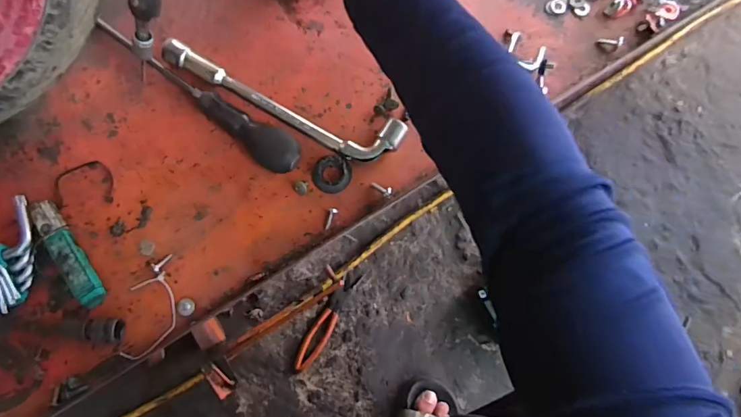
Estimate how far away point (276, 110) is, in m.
0.40
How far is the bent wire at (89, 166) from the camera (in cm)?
40.7
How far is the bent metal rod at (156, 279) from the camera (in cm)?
38.7
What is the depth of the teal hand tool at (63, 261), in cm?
38.5
